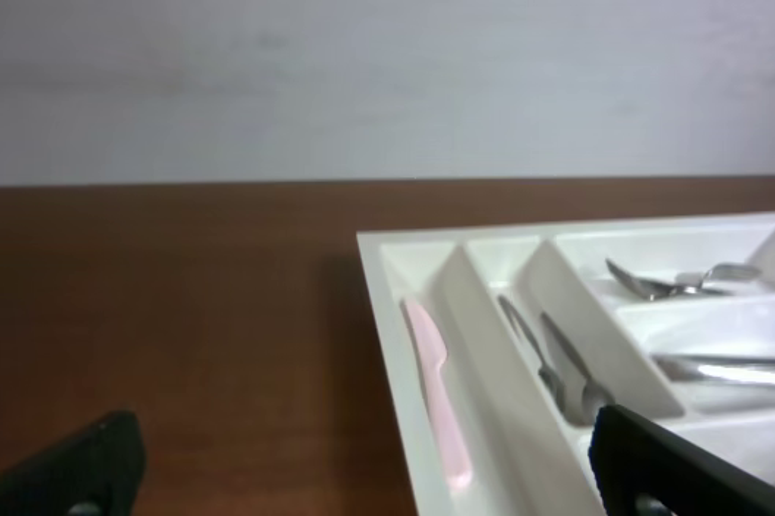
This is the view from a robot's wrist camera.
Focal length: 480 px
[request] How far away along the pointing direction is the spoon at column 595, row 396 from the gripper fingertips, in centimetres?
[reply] Approximately 19.6 cm.
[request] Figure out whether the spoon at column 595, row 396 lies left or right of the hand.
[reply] That's right.
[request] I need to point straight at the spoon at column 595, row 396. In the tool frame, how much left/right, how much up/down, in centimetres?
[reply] Go 16.3 cm right and 16.4 cm down.
